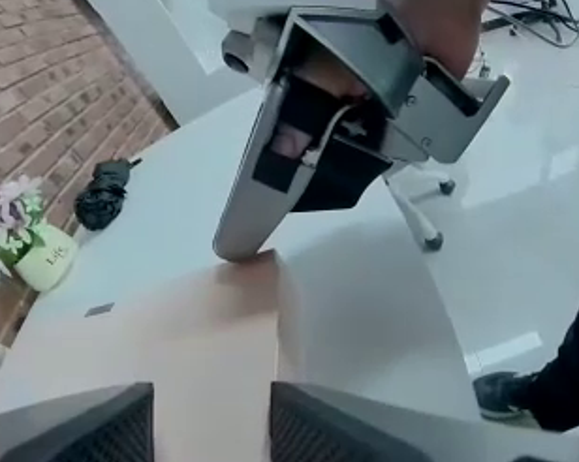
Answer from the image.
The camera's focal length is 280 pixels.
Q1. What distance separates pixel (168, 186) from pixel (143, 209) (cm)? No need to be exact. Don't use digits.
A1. Six centimetres

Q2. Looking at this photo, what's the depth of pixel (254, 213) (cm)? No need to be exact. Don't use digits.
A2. Fifteen centimetres

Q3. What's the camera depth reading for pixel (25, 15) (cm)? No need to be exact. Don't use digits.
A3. Fifty-four centimetres

